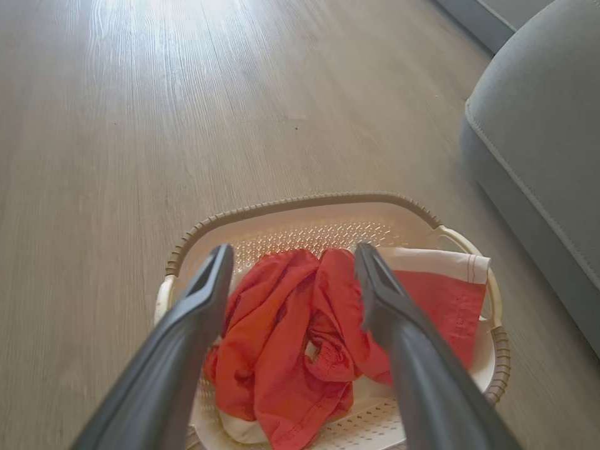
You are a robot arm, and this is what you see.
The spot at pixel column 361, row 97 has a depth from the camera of 70.3 centimetres.
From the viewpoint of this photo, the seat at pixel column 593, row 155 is 35.7 centimetres away.
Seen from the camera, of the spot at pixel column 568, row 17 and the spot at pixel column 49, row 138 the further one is the spot at pixel column 49, row 138.
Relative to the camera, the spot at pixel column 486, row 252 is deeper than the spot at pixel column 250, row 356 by 22.5 centimetres.
